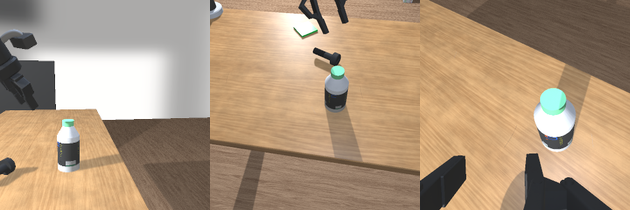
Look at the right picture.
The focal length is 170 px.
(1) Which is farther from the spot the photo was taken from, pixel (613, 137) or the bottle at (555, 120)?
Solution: pixel (613, 137)
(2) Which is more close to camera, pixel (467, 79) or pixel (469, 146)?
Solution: pixel (469, 146)
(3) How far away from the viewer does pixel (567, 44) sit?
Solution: 168.6 cm
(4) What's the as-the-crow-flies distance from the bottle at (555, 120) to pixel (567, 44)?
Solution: 164.8 cm
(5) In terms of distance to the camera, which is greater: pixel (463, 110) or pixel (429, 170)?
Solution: pixel (463, 110)
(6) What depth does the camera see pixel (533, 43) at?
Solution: 178.0 cm
